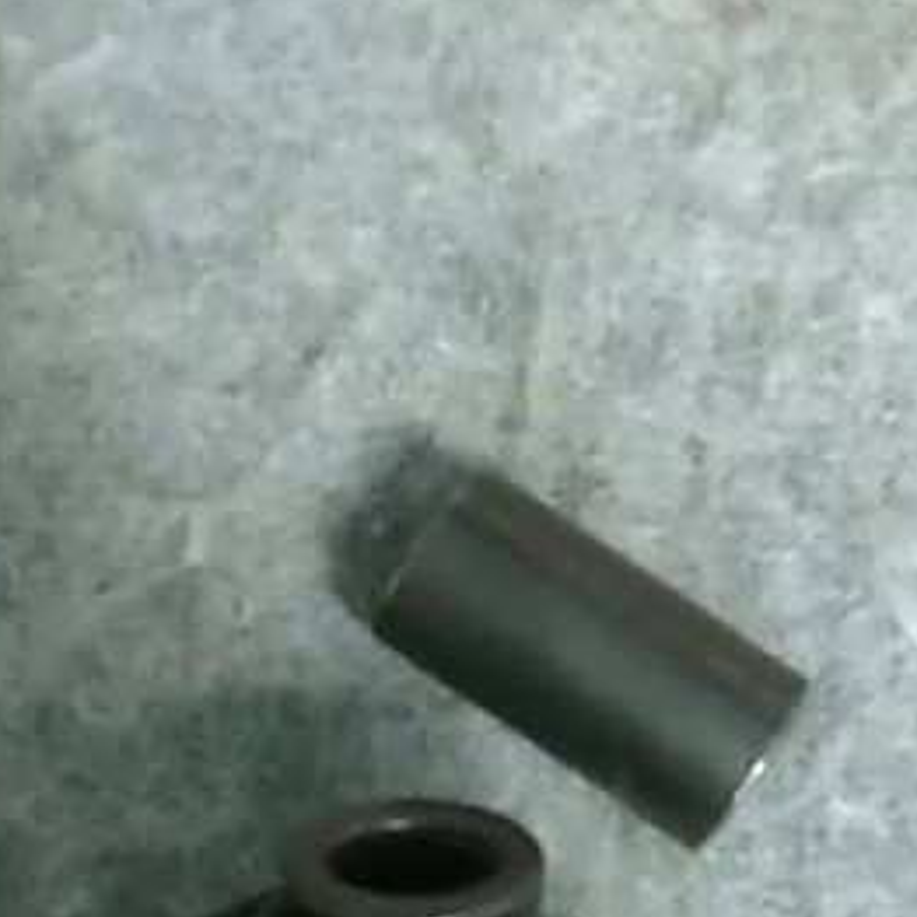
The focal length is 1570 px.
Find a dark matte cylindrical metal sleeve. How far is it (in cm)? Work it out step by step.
Location: (621, 677)
Opposite edges: (417, 541), (757, 769)
Apparent size = sqrt((757 - 417)^2 + (769 - 541)^2) = 409 px
True size ≈ 3.3 cm
Depth = focal length * true size / apparent size = 1570 * 3.3 / 409 = 12.7 cm
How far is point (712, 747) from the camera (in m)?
0.124
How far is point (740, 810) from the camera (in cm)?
13.7
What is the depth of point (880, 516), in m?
0.144
